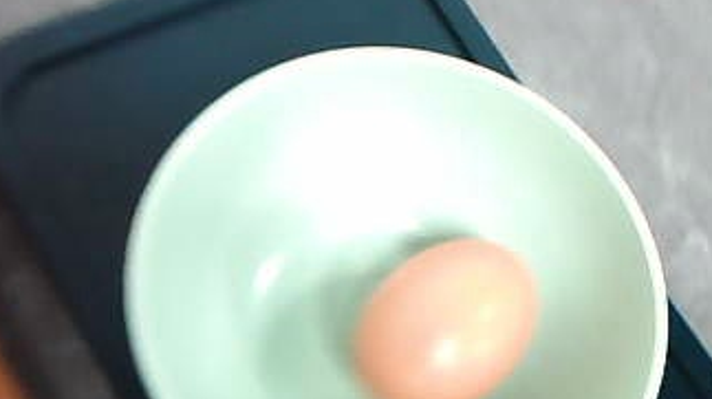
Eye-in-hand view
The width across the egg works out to 58 millimeters.
